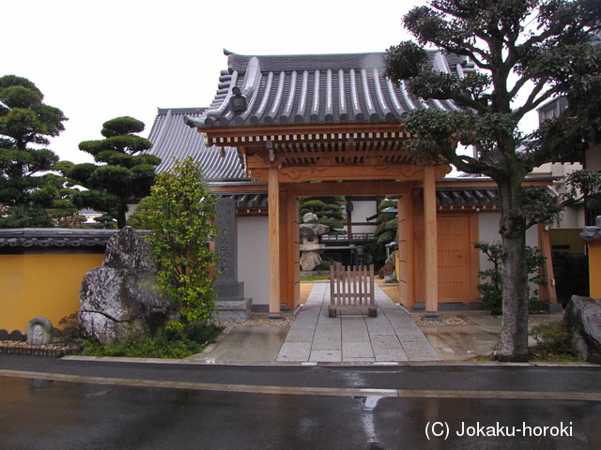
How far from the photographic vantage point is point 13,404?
5.20 metres

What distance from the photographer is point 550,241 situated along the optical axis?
11.5 meters

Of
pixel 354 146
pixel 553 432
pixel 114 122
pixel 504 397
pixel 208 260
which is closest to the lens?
pixel 553 432

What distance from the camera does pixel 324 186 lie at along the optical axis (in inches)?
424

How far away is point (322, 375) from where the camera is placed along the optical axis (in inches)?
247

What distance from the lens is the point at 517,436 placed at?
164 inches

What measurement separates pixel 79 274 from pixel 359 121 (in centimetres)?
610

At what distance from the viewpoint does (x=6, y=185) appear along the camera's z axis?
965 centimetres

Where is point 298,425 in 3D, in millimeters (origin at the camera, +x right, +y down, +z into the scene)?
(-24, 2028, 4500)

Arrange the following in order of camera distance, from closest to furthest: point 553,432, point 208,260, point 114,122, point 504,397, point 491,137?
point 553,432
point 504,397
point 491,137
point 208,260
point 114,122

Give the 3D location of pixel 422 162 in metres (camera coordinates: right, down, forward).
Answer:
(2.14, -1.10, 7.83)

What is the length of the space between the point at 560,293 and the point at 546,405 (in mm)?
6894

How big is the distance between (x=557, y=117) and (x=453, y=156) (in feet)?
5.39

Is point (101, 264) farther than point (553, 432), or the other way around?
point (101, 264)

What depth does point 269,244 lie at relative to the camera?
10.2 meters

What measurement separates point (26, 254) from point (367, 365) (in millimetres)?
6379

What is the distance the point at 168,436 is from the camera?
4277mm

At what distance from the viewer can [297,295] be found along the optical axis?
11.4m

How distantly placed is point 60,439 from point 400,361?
4.62 meters

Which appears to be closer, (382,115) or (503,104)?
(503,104)

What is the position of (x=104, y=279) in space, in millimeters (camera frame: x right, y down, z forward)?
(-3267, 917, 7426)

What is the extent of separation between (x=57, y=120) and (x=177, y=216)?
521cm

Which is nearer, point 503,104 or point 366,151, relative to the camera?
point 503,104
